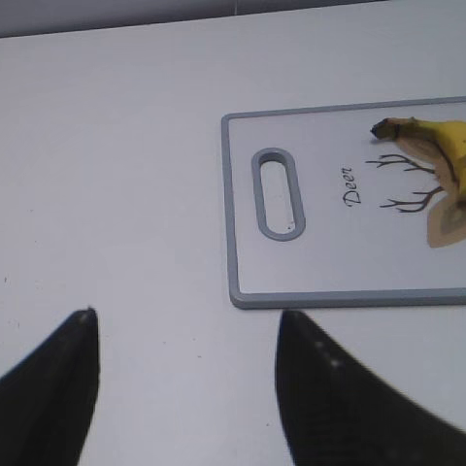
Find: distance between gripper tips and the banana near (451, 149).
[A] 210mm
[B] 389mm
B
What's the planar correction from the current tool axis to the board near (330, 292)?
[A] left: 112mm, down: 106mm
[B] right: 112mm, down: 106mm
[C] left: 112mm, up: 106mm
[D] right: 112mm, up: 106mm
B
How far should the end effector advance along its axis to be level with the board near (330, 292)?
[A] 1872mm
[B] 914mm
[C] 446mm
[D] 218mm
D
